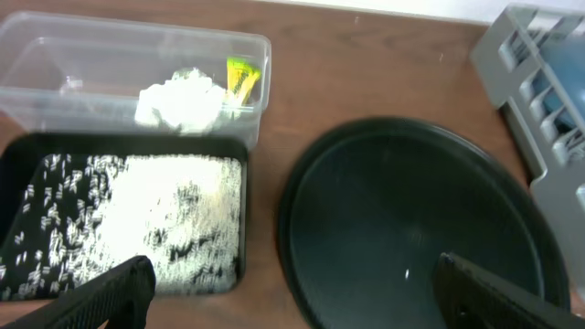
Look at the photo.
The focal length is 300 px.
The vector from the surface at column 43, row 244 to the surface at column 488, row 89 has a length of 70.6 cm.
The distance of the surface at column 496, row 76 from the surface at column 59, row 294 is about 70.2 cm.
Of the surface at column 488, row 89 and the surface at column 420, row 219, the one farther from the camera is the surface at column 488, row 89.
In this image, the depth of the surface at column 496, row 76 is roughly 52.6 cm.
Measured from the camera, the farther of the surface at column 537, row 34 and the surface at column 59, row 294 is the surface at column 537, row 34.
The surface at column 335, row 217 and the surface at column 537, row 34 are 55.3 cm apart.
